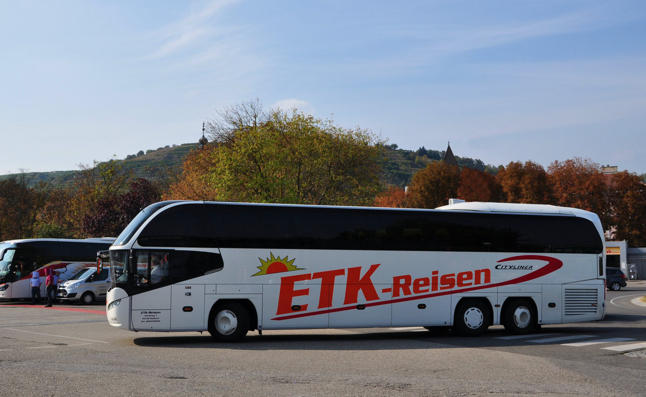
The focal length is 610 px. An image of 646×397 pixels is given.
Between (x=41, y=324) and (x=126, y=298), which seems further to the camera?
(x=41, y=324)

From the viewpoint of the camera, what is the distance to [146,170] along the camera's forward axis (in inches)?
3135

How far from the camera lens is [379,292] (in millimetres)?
15219

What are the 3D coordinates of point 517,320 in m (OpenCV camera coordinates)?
(5.21, 3.26, 16.47)

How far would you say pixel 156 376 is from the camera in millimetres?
9266

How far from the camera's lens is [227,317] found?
46.5ft

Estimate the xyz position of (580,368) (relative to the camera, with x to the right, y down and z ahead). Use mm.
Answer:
(4483, 2957, 10703)

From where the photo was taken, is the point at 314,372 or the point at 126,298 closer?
the point at 314,372

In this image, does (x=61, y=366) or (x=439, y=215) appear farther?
(x=439, y=215)

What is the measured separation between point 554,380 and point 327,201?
29.9 meters

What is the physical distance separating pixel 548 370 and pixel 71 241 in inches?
1181

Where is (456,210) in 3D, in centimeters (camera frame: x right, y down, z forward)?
(361, 32, 1655)

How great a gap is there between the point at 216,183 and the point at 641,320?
24477mm

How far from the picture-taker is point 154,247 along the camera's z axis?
13.9 metres

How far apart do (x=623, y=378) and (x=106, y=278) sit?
89.3 feet

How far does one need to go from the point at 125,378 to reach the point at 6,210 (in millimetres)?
75435

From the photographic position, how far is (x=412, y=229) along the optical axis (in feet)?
51.8

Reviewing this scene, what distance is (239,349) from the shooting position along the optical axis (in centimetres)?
1291

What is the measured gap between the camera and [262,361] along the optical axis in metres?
11.1

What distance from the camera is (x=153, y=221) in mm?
14000

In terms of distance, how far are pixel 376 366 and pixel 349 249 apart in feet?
15.4

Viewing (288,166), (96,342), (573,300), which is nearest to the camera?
(96,342)

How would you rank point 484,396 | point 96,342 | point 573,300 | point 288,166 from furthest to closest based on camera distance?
point 288,166
point 573,300
point 96,342
point 484,396
